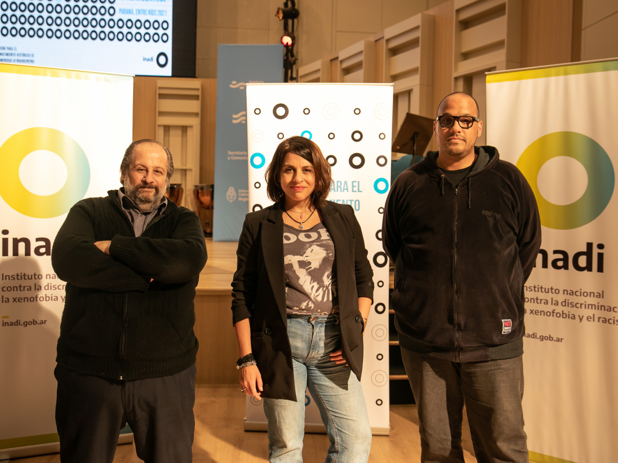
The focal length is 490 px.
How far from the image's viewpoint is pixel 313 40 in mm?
6797

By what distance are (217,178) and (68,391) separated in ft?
15.4

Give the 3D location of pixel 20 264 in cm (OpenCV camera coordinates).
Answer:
(-137, 16, 232)

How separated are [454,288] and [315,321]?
48cm

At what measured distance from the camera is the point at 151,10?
607cm

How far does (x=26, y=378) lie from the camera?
2376 millimetres

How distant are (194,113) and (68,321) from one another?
5.44 meters

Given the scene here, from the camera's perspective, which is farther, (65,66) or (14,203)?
(65,66)

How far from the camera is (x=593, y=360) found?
7.04 ft

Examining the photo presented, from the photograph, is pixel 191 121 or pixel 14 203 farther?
pixel 191 121

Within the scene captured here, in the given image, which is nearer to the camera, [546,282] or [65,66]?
[546,282]

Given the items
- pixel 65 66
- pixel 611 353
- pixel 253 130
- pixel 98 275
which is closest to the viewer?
pixel 98 275

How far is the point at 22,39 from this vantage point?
585cm

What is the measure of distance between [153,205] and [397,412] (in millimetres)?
2187

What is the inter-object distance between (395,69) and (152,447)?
4.62 metres

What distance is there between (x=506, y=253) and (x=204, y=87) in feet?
18.8

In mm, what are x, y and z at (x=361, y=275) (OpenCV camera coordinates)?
(181, 151, 1694)

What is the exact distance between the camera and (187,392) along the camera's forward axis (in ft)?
5.32

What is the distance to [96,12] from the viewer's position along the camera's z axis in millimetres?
5985

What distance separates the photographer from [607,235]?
2.10 m

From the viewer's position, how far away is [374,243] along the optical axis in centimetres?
261

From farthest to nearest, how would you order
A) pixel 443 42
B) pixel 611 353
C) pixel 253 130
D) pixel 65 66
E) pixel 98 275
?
pixel 65 66 → pixel 443 42 → pixel 253 130 → pixel 611 353 → pixel 98 275

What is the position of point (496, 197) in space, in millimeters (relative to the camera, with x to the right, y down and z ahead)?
(628, -113, 1631)
